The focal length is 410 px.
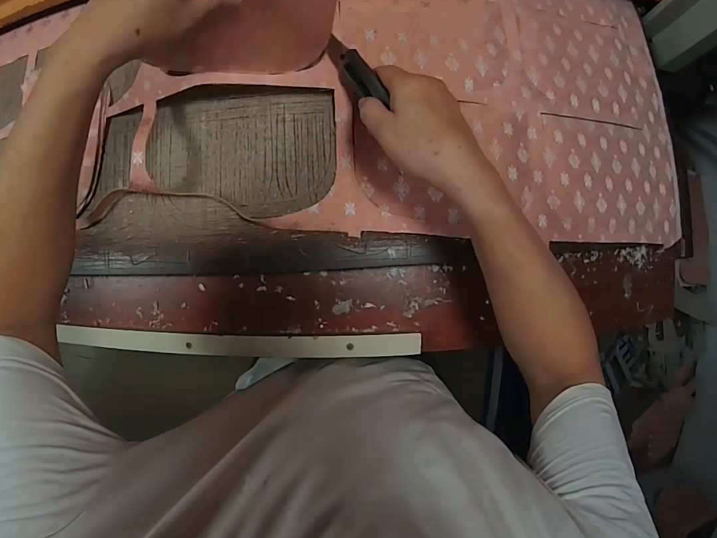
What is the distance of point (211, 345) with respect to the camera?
0.426 m

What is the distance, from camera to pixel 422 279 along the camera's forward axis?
44.9 cm

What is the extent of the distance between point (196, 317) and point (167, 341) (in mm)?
47

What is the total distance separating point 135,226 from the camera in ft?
1.330

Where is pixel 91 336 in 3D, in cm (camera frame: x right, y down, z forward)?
(-33.8, 9.5, 43.9)

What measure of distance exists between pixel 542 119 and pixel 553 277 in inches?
8.88

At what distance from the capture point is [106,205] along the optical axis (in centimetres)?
39.9

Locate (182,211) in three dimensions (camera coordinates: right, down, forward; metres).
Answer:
(-0.189, -0.061, 0.408)

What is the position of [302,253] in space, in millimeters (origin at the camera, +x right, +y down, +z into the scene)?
(-59, -16, 426)

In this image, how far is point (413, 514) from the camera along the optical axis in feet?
0.655

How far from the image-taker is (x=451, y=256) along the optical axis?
1.473 ft

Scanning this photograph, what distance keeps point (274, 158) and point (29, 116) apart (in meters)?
0.263

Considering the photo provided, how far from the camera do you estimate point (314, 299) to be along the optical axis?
1.460 ft

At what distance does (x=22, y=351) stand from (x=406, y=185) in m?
0.371

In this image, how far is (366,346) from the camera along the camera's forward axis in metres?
0.431

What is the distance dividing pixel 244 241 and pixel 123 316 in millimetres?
190

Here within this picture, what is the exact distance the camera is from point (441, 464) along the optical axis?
23.7 centimetres

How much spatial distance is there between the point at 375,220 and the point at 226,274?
175 mm
